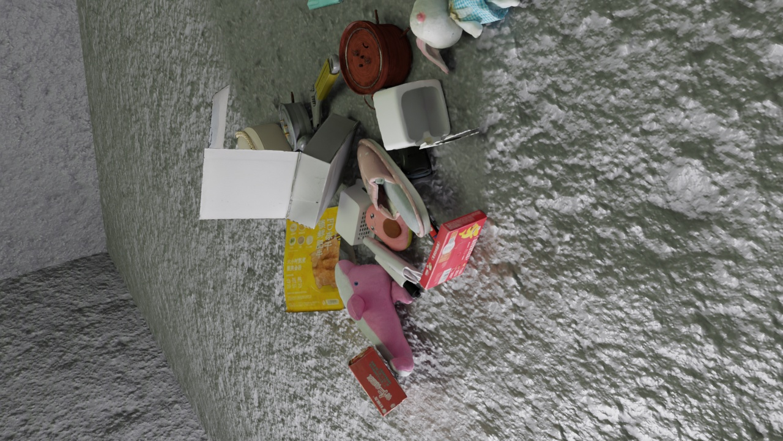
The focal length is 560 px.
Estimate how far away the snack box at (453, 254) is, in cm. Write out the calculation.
Edge pixels: (482, 211), (424, 288)
Actual size ≈ 15.6 cm
Size in the image = √((482 − 424)² + (288 − 211)²) = 96 px
Distance = focal length × actual size ÷ size in the image = 560 × 15.6 ÷ 96 = 91.0 cm
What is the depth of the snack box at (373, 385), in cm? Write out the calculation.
Edge pixels: (358, 353), (395, 407)
Actual size ≈ 12.9 cm
Size in the image = √((395 − 358)² + (407 − 353)²) = 65 px
Distance = focal length × actual size ÷ size in the image = 560 × 12.9 ÷ 65 = 111.1 cm
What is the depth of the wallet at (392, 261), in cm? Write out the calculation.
Edge pixels: (363, 243), (418, 282)
Actual size ≈ 12.8 cm
Size in the image = √((418 − 363)² + (282 − 243)²) = 67 px
Distance = focal length × actual size ÷ size in the image = 560 × 12.8 ÷ 67 = 107.0 cm
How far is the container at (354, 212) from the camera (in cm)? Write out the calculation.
Edge pixels: (356, 179), (360, 244)
Actual size ≈ 13.2 cm
Size in the image = √((360 − 356)² + (244 − 179)²) = 65 px
Distance = focal length × actual size ÷ size in the image = 560 × 13.2 ÷ 65 = 113.7 cm
